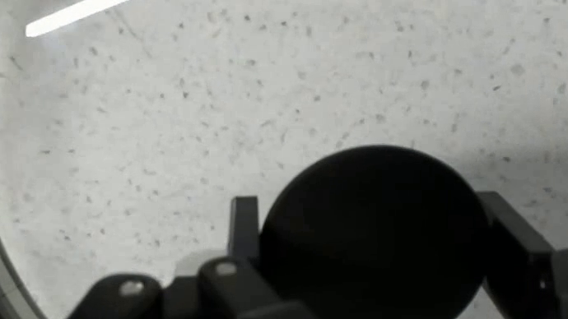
Need depth of pixel <230, 318> from the camera. (in centimetres) Answer: 10.4
Quick one: depth of pixel <184, 137> (centimetres)? Answer: 22.3
Which sits further from the lens, pixel <23, 36> or pixel <360, 189>? Answer: pixel <23, 36>
the depth at pixel <337, 172> (centimetres)? Answer: 14.8
depth of pixel <171, 188>
(in centimetres) Answer: 22.9
depth from camera for pixel <448, 55>
(in centimetres) Answer: 21.1
